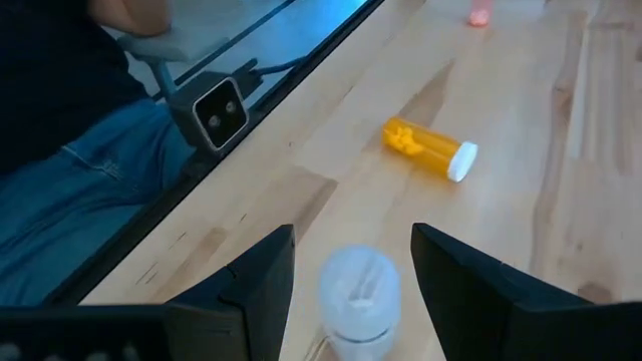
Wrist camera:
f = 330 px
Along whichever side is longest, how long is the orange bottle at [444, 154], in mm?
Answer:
65 millimeters.
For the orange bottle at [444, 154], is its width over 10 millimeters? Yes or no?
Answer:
Yes.
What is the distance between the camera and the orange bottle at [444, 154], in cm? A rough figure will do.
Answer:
22 centimeters.
